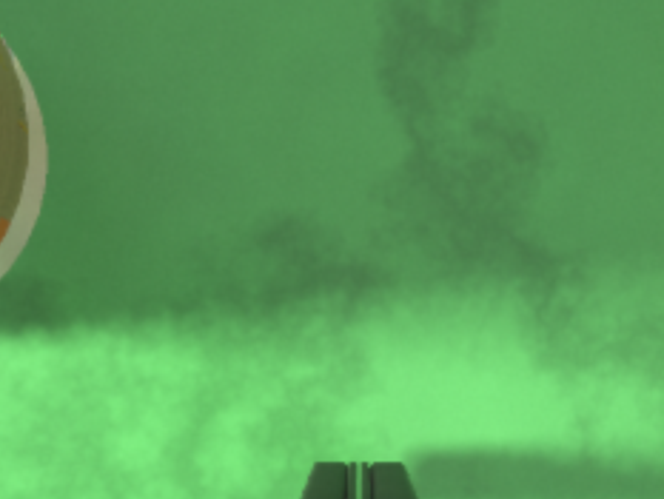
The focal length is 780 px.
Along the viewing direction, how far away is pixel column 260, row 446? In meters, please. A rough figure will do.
0.14
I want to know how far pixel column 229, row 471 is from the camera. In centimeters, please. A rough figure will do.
14
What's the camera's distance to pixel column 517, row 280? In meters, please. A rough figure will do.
0.15
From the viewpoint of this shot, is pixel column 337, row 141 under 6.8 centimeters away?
Nope.
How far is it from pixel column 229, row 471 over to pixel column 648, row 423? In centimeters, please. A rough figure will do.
9
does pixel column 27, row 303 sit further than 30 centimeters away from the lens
Nope.
